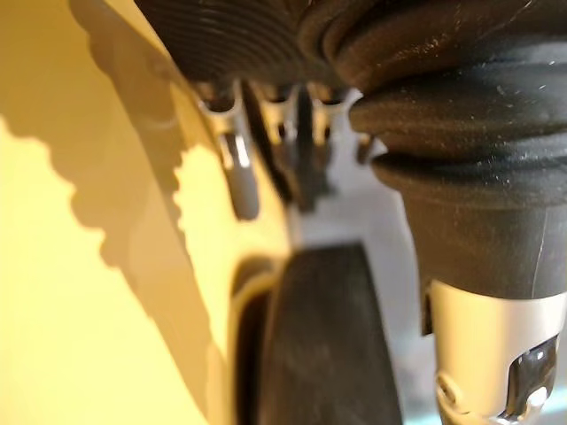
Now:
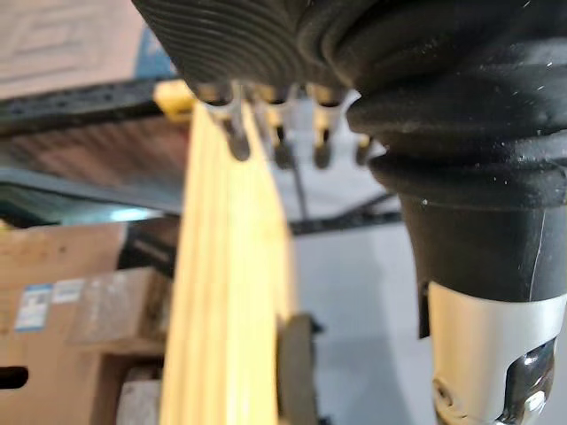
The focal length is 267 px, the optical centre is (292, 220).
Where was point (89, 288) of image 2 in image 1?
out of view
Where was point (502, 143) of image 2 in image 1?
on the gripper
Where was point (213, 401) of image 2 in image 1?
out of view
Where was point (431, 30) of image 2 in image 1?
on the gripper
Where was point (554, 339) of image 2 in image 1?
on the gripper
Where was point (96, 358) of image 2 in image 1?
out of view
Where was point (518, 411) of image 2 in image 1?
on the gripper
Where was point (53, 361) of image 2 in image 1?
out of view
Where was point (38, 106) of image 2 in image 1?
out of view
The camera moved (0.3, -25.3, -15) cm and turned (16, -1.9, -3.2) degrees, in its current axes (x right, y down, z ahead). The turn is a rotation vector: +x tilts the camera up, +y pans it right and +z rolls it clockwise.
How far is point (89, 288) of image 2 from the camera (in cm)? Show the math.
Same point in image 1: out of view, so can't triangulate
Depth by eye: about 32.0 cm
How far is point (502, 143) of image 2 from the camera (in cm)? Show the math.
Same point in image 1: it moves with the camera, so can't triangulate
Depth by eye: about 4.7 cm
